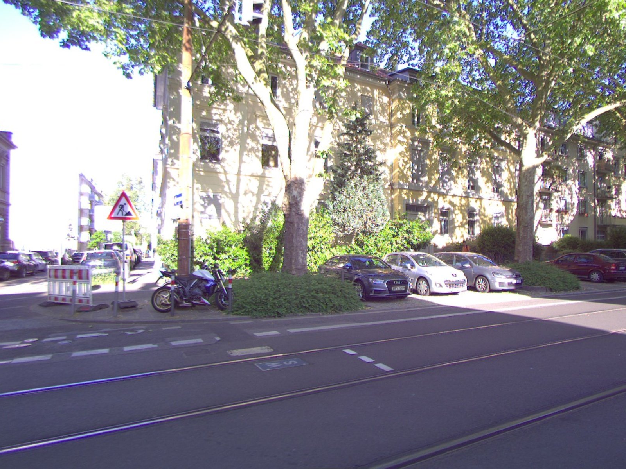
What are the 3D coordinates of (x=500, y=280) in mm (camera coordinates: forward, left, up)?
(14004, -6963, -1627)

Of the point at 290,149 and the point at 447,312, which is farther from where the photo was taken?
the point at 290,149

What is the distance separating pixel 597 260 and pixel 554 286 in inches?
230

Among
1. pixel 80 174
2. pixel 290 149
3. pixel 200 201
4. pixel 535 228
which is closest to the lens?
pixel 290 149

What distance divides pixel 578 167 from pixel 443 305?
37.9 metres

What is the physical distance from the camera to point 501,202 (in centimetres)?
3247

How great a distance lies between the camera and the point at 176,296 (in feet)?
31.2

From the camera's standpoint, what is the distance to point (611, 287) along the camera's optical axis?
15.6m

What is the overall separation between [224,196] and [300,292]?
1282cm

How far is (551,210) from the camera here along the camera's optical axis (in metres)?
36.0

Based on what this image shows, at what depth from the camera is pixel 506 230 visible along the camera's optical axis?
88.4 feet

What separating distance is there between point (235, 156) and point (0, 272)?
13.9 meters

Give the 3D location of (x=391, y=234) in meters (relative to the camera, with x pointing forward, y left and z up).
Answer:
(23.04, -4.74, 0.00)

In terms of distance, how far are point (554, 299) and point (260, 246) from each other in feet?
40.2

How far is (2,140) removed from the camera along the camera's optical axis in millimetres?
33543

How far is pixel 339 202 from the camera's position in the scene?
67.1 feet

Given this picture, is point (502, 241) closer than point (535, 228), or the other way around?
point (502, 241)

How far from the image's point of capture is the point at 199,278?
9.60 metres

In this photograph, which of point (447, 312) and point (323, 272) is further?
point (323, 272)

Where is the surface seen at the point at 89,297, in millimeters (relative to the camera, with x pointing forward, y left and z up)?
(11944, 6743, -1836)

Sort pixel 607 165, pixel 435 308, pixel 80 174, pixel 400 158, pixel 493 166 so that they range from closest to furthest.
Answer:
pixel 435 308, pixel 400 158, pixel 493 166, pixel 607 165, pixel 80 174

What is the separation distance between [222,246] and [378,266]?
24.8ft

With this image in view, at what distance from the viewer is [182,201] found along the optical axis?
402 inches
